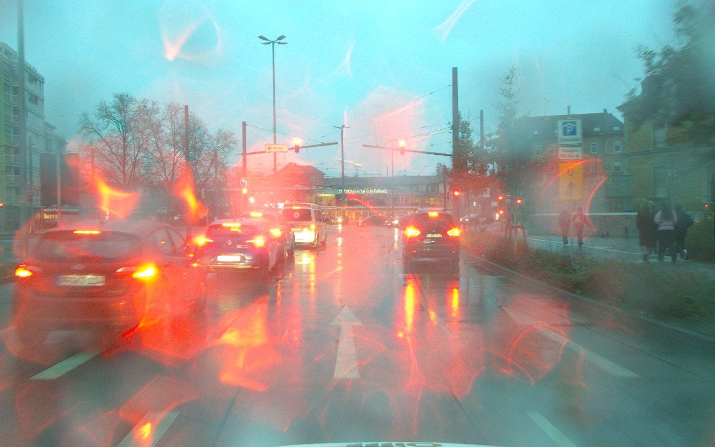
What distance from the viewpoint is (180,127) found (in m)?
37.7

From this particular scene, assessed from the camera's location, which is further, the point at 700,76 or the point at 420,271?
the point at 420,271

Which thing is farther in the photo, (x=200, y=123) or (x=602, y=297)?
(x=200, y=123)

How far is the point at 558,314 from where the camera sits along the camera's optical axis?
1433cm

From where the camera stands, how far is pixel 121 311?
667cm

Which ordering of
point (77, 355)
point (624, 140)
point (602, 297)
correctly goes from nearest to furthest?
1. point (77, 355)
2. point (602, 297)
3. point (624, 140)

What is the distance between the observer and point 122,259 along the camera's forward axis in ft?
22.1

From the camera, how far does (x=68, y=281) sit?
660cm

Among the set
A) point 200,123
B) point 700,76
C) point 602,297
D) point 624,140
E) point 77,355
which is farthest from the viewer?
point 200,123

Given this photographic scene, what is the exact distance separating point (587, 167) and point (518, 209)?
1834 millimetres

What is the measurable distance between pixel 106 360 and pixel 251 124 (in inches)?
1303

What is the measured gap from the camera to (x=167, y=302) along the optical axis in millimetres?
7046

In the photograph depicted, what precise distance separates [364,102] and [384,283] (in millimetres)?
21614

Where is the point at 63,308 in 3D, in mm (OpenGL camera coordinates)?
(-3268, -924, -6564)

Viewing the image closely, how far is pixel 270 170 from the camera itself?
128 feet

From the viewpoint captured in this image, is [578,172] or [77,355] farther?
[578,172]

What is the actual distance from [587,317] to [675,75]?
720cm

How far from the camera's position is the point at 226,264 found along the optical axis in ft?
46.3

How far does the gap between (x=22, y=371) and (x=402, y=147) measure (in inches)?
1342

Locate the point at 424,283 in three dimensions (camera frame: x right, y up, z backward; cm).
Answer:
(196, -196, -1937)

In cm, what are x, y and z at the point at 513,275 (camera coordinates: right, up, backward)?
(366, -130, -1465)

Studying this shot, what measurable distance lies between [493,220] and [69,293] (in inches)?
414

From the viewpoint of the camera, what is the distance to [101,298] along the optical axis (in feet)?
21.9
